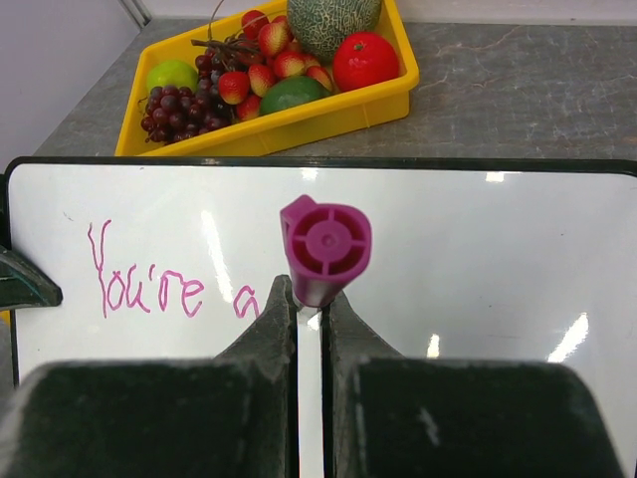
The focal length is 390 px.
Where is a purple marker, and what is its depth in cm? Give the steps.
Pixel: (325, 236)
Opposite edges: (286, 253), (370, 246)
Apparent span = sqrt((370 - 286)^2 + (253 - 246)^2) = 84 px
Real span: about 1.3 cm
Depth = focal length * real span / apparent span = 390 * 1.3 / 84 = 6.0 cm
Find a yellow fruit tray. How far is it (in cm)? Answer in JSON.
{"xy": [379, 104], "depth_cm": 42.6}
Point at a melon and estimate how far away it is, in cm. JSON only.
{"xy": [321, 24], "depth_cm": 45.6}
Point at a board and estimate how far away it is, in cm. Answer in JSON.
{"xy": [496, 264], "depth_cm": 17.4}
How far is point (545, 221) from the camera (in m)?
0.164
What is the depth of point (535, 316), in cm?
17.0
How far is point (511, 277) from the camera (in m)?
0.172
